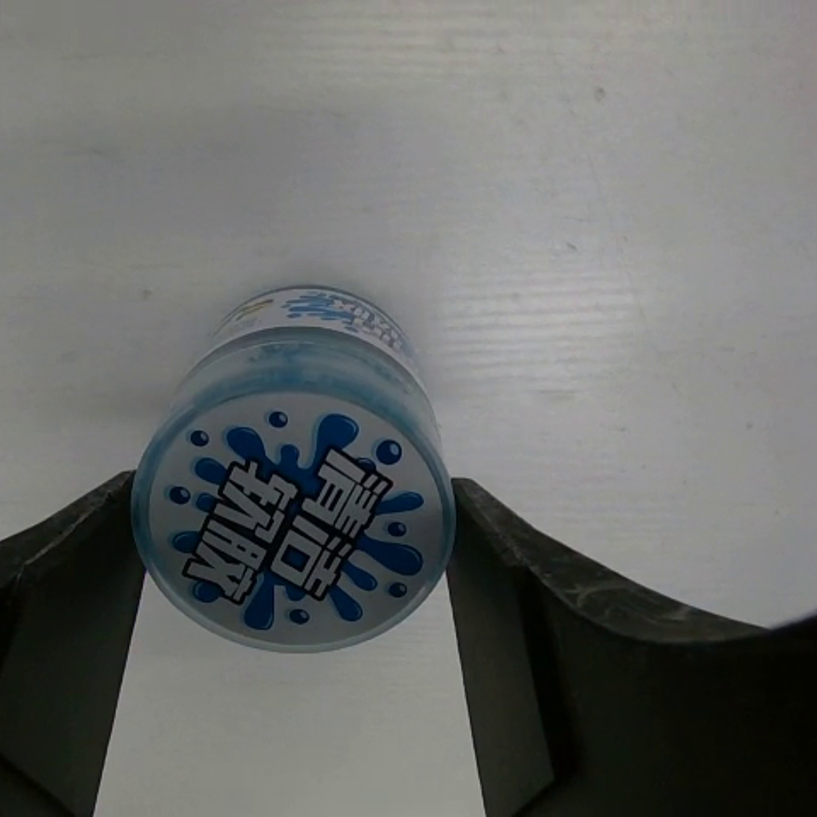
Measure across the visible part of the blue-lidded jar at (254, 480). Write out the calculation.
Physical size ≈ 6.1 cm
Endpoints: (132, 509), (437, 439)
Size in the image = √((437 − 132)² + (509 − 439)²) = 313 px
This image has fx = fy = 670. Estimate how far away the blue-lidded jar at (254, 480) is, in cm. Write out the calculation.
Distance from the camera = focal length × physical size ÷ size in the image = 670 × 6.1 ÷ 313 = 13.1 cm
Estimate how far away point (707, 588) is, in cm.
22.9
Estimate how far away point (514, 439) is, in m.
0.21
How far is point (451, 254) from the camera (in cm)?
18.6
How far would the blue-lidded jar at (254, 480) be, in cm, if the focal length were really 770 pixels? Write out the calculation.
Distance from the camera = focal length × physical size ÷ size in the image = 770 × 6.1 ÷ 313 = 15.0 cm
